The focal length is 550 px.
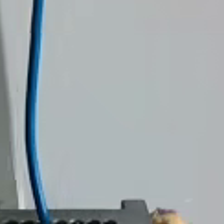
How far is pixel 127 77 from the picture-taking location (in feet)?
1.41

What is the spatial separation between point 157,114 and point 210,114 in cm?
4.5

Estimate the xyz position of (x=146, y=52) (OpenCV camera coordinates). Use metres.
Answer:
(0.026, -0.046, 0.436)

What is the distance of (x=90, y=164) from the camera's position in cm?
41.8

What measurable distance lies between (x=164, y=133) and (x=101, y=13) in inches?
4.09

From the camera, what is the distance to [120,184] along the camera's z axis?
0.42 metres

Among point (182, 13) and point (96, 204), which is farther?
point (182, 13)

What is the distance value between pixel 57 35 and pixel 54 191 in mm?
116

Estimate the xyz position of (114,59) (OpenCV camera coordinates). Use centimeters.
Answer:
(0.2, -4.0, 42.7)

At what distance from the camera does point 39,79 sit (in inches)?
16.07

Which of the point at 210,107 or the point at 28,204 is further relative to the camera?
the point at 210,107

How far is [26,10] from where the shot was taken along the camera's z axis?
1.326ft

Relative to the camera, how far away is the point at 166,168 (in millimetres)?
438

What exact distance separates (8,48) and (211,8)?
16.7cm

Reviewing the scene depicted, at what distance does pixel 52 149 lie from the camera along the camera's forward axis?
1.341 feet

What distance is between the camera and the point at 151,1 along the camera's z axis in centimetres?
43.9
